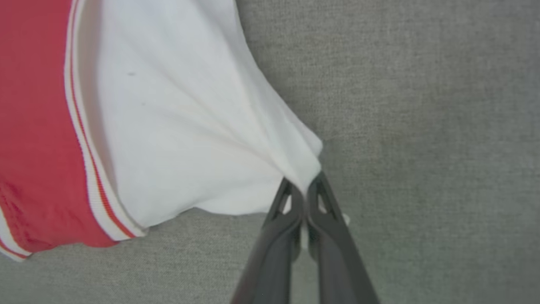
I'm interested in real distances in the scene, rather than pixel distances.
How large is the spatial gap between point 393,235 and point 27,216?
0.652 feet

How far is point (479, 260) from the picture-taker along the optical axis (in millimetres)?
118

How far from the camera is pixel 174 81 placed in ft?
0.426

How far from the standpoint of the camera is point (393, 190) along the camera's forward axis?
12.4 centimetres

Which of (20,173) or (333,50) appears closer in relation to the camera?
(333,50)

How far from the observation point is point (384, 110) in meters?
0.124

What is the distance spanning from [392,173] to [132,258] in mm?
145

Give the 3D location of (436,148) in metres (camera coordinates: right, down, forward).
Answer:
(0.076, -0.002, 0.119)

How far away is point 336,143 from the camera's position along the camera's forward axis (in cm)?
13.0

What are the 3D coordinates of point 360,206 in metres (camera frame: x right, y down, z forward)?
(0.043, 0.026, 0.128)

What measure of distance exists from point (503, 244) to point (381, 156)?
0.070 m

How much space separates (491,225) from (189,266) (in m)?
0.151

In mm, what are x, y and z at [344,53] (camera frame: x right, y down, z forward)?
(35, -46, 128)

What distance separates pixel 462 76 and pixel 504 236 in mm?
76

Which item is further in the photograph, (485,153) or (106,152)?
(106,152)

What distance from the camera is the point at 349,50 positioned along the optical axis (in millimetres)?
127

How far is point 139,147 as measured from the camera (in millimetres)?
141

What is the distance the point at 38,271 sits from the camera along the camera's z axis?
177 mm

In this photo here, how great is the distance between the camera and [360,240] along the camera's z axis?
12.9cm

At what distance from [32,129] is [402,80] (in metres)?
0.193

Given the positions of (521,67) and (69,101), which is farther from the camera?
(69,101)
